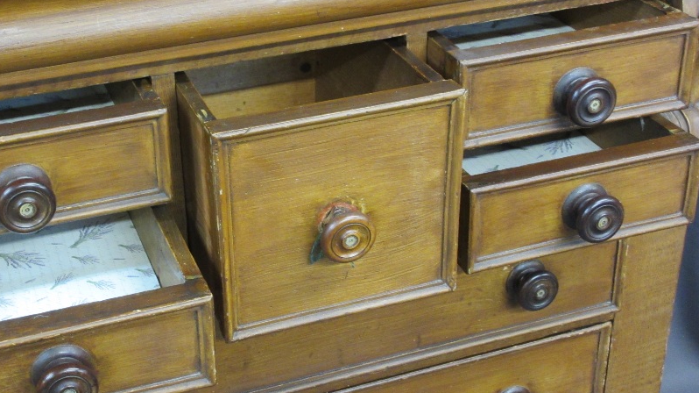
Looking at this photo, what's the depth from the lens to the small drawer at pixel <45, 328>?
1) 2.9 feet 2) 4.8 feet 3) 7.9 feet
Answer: 2
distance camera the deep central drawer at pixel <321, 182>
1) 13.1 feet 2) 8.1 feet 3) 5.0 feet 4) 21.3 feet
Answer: 3
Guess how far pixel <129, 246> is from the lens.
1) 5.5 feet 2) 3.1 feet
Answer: 1
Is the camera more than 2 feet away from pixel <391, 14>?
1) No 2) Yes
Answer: 2
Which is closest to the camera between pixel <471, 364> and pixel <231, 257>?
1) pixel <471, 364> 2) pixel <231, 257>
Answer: 2
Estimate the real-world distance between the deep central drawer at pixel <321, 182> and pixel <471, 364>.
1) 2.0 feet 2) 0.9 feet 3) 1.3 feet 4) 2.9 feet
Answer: 3
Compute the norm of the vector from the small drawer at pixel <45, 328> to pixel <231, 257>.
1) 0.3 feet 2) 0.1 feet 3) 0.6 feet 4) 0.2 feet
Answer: 3
